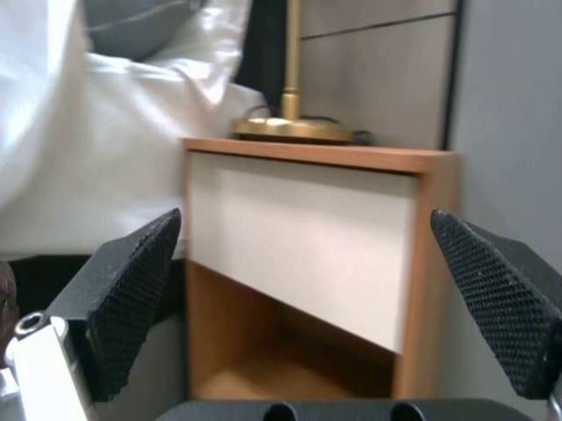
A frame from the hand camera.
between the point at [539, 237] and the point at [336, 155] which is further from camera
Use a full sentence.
Comparing the point at [336, 155] and the point at [539, 237], the more distant object is the point at [539, 237].
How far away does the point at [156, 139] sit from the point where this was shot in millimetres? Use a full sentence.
In this image, the depth of the point at [156, 139] is roughly 469 millimeters.
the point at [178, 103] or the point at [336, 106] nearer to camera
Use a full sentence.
In the depth comparison of the point at [178, 103] and the point at [336, 106], the closer one is the point at [178, 103].
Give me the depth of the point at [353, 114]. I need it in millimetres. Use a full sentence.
Relative to the camera, the point at [353, 114] sits at a depth of 627 millimeters.
